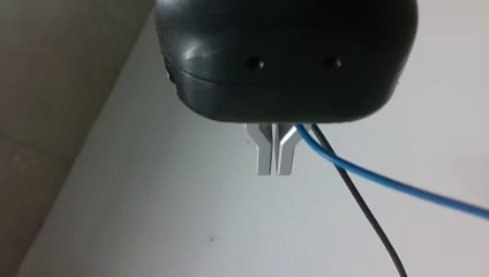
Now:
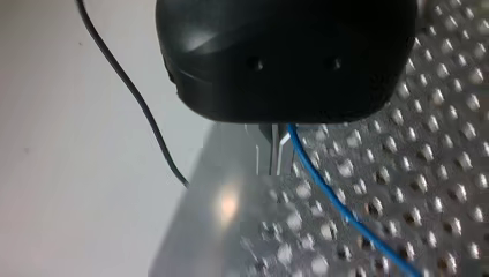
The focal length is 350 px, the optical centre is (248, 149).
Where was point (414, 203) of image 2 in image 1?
out of view
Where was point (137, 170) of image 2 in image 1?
out of view
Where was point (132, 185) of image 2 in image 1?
out of view
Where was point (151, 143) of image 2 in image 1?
out of view
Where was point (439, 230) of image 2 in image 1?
out of view
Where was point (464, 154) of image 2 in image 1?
out of view
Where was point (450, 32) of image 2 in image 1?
out of view
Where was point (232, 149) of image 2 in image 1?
out of view
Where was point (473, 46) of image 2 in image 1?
out of view
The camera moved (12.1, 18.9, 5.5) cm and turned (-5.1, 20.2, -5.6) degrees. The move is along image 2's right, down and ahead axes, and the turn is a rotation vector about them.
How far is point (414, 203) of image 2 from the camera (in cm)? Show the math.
In image 1: out of view, so can't triangulate
Depth: about 19.4 cm
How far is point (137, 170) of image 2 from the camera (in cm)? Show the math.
In image 1: out of view, so can't triangulate
Depth: about 24.7 cm
